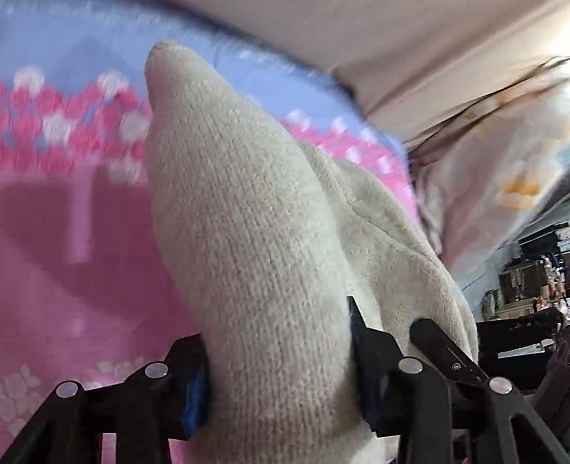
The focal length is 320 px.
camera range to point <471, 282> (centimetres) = 338.8
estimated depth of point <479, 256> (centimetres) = 63.3
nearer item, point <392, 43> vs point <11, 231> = point <11, 231>
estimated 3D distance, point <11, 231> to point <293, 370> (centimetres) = 25.0
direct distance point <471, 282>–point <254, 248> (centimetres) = 408.1
